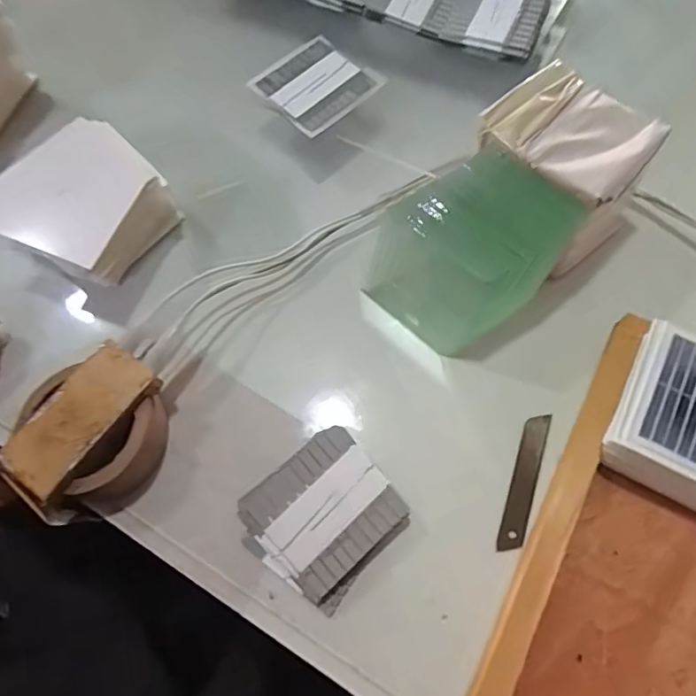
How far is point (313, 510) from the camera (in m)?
0.343
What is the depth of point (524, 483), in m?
0.374
